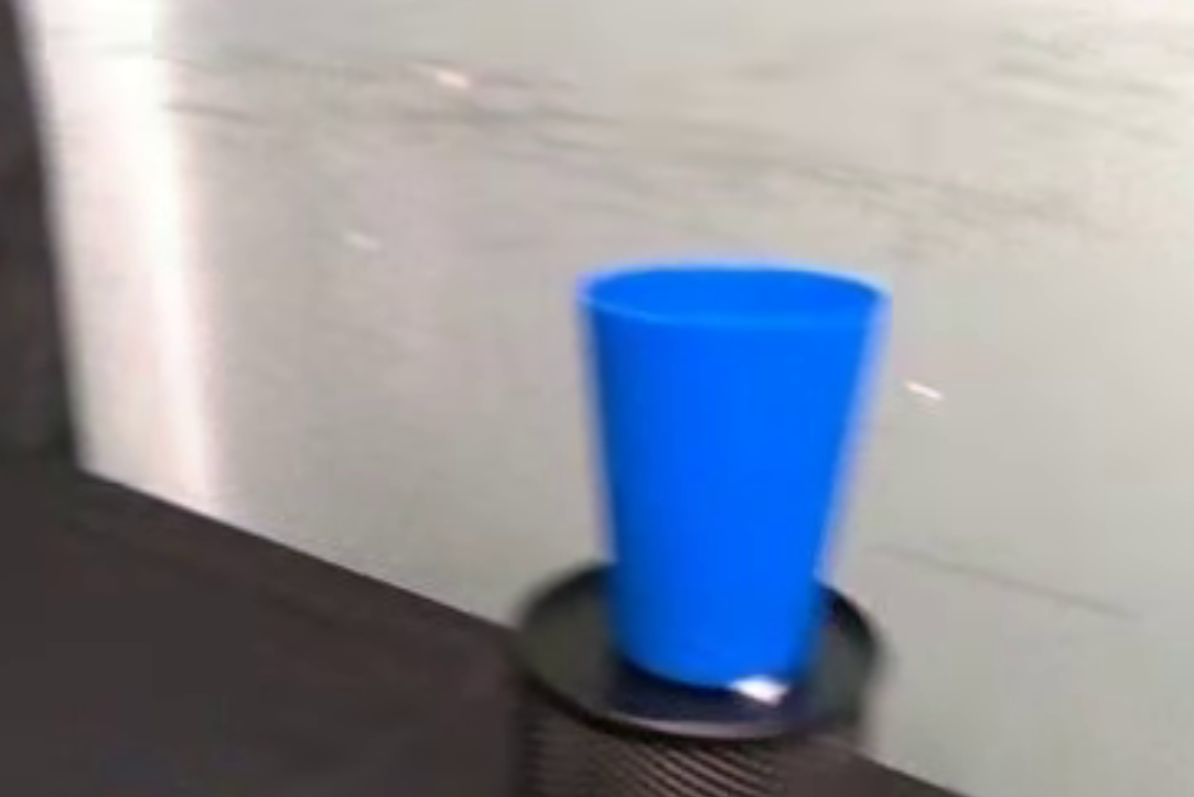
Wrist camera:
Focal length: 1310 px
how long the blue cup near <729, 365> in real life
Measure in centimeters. 9.5 centimeters.
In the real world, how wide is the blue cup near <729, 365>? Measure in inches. 1.9 inches.
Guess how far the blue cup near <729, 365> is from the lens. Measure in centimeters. 24.7 centimeters.
